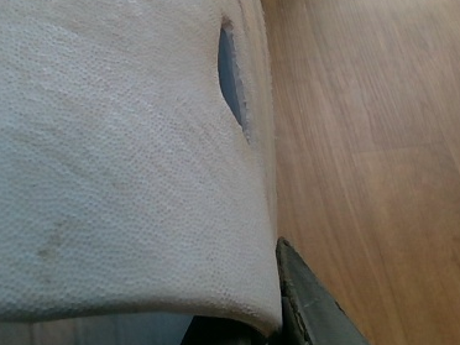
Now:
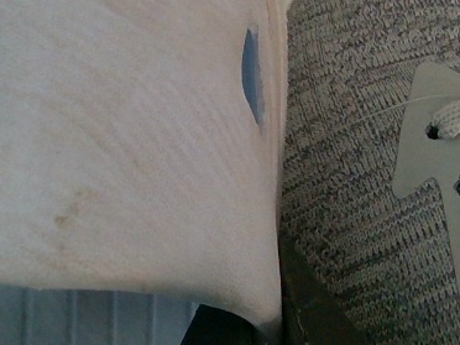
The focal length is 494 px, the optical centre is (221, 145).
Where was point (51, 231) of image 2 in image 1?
moved
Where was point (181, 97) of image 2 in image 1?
moved
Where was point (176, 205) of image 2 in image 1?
moved
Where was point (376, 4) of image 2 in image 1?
out of view
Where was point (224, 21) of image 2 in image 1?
moved
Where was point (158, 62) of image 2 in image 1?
moved
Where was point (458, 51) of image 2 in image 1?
out of view
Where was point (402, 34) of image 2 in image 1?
out of view
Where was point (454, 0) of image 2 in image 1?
out of view
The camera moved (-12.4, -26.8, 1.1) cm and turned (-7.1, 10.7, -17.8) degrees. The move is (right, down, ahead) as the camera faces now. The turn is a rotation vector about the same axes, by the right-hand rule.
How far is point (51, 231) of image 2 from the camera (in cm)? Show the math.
In image 1: it moved, so can't triangulate
Depth ≈ 5.6 cm
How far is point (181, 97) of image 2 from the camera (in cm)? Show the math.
In image 1: it moved, so can't triangulate
Depth ≈ 6.6 cm
